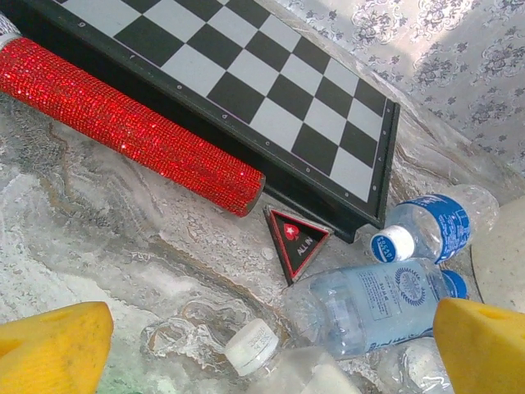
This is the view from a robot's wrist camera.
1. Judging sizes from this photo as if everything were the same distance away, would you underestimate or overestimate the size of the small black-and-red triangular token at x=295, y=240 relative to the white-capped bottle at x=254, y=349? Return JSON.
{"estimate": "underestimate"}
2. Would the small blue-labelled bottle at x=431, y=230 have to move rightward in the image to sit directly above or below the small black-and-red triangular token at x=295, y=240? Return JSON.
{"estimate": "no"}
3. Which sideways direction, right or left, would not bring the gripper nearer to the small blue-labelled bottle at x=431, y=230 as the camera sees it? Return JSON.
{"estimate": "left"}
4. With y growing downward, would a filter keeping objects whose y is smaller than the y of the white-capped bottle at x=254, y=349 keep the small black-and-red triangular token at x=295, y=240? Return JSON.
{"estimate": "yes"}
